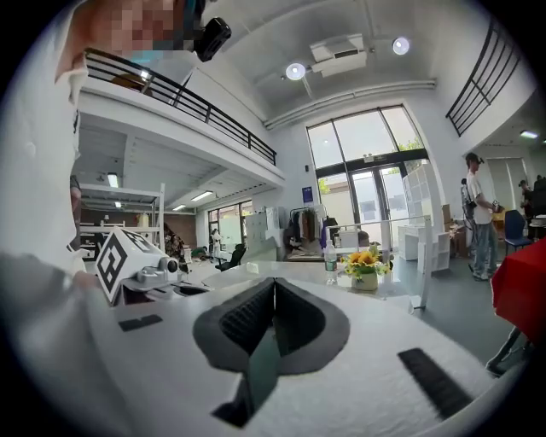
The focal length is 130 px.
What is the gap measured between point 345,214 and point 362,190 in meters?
0.859

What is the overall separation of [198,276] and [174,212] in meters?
3.290

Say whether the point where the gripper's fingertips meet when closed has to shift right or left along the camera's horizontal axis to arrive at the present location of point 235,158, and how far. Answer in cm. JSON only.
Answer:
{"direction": "left", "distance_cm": 78.4}

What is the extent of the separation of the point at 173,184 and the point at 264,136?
11.468 ft

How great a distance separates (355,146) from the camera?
10.989 ft

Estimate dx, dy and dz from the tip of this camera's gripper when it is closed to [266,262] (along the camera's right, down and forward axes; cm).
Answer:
(-6.8, 43.9, 114.9)

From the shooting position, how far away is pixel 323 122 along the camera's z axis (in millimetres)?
3848

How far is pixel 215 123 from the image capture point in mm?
2283

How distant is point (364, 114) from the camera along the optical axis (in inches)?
124.05

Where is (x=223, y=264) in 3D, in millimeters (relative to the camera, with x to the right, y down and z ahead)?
(-1373, 1353, 3206)

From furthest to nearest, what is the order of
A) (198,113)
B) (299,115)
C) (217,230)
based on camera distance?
(217,230), (299,115), (198,113)

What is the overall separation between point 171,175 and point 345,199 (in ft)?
16.154

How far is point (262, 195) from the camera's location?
4670 millimetres

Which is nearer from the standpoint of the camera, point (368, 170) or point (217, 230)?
point (368, 170)

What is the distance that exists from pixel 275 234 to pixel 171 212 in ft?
15.536

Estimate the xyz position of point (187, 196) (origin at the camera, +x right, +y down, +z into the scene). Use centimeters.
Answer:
(-321.4, -64.2, 422.1)

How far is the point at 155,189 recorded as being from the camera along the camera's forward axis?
3.268 meters

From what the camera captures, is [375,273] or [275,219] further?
[275,219]

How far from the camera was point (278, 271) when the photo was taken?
3.035 feet

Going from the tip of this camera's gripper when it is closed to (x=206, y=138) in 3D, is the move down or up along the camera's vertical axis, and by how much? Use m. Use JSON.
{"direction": "up", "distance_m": 1.324}

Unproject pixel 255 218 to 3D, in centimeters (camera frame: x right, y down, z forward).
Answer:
(-63.1, 16.6, 433.9)

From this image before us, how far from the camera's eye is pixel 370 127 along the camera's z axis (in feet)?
10.075

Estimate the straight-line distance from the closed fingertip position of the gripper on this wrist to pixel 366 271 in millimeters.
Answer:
590

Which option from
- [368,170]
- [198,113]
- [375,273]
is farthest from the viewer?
[368,170]

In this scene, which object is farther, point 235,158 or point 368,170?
point 368,170

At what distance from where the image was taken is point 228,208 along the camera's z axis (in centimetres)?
569.5

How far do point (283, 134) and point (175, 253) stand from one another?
506.4 cm
